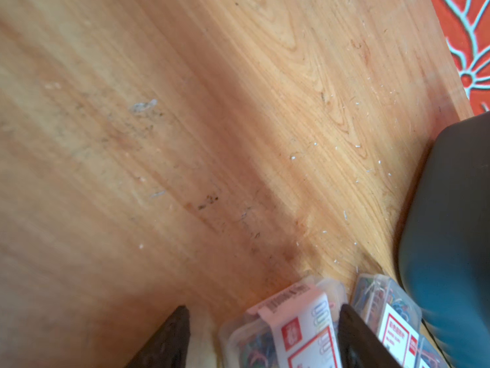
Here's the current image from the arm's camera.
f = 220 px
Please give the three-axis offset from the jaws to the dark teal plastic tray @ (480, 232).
right 13.9 cm, then up 0.2 cm, then forward 5.3 cm

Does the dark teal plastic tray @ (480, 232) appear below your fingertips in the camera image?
no

